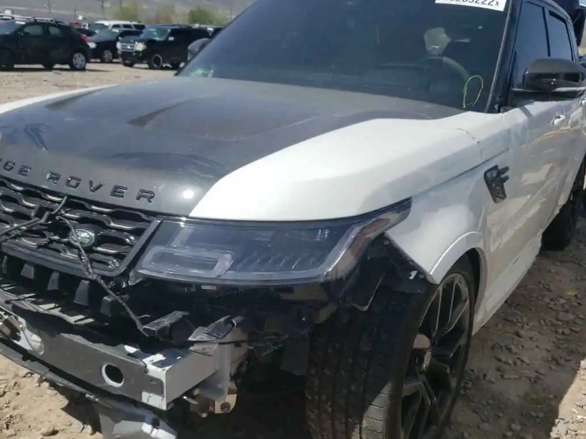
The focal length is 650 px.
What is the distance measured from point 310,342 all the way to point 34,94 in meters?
12.1

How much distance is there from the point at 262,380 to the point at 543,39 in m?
2.68

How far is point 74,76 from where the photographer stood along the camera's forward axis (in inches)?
749

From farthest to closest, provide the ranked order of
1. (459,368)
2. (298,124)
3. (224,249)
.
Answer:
1. (459,368)
2. (298,124)
3. (224,249)

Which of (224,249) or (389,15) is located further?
(389,15)

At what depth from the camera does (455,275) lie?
95.6 inches

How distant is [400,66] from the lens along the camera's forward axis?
3.08 metres

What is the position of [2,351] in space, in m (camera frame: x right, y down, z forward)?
(-1.08, 0.49, 2.41)

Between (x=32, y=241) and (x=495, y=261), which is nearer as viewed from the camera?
(x=32, y=241)

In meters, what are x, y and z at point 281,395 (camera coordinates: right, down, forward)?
(-0.05, 0.79, 2.91)

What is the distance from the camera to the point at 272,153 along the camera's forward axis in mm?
2032

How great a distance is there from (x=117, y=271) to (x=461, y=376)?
5.42ft

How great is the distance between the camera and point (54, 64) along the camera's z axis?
21557 mm

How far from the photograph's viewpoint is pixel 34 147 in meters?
2.21

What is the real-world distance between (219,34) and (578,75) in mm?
1958

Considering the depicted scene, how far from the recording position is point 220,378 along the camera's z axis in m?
1.96

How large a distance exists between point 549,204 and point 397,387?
2376mm

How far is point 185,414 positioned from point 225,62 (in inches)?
78.3

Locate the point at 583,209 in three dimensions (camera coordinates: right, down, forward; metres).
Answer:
(2.99, -0.11, 6.66)

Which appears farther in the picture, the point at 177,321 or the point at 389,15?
the point at 389,15

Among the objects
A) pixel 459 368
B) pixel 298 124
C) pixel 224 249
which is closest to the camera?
pixel 224 249

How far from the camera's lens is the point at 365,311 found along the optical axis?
81.7 inches

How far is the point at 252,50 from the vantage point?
11.4ft
